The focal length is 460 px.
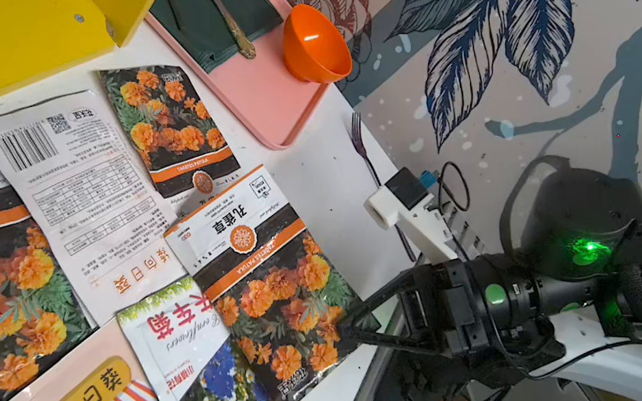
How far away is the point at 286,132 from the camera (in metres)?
0.58

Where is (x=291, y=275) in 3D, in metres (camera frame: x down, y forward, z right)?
(0.064, 0.431, -0.030)

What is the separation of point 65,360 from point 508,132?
66.9cm

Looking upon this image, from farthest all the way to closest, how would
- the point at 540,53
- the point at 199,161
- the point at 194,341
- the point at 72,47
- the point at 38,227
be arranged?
the point at 540,53, the point at 199,161, the point at 72,47, the point at 194,341, the point at 38,227

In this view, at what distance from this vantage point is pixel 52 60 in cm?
37.4

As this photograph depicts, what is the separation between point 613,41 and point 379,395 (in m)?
0.51

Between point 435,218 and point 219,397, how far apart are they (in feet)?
0.75

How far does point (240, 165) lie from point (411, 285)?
21.1cm

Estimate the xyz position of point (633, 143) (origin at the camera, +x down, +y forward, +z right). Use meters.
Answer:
(-0.072, 0.693, 0.408)

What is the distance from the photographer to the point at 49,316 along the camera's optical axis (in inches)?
11.67

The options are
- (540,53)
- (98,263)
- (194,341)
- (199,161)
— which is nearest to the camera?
(98,263)

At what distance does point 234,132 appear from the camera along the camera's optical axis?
20.27 inches

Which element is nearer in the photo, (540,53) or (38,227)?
(38,227)

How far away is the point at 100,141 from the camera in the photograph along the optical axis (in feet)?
1.25

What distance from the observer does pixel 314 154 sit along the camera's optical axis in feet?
2.00

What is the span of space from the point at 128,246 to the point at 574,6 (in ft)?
2.03

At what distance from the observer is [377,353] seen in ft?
1.73

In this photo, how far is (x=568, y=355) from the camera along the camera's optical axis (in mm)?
425

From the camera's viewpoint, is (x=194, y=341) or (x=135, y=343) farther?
(x=194, y=341)

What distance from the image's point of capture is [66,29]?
0.40 metres

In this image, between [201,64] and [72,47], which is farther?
[201,64]

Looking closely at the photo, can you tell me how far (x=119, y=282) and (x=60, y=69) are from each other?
191 millimetres

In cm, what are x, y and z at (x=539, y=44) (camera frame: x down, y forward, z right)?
(-19.9, 68.2, 28.9)
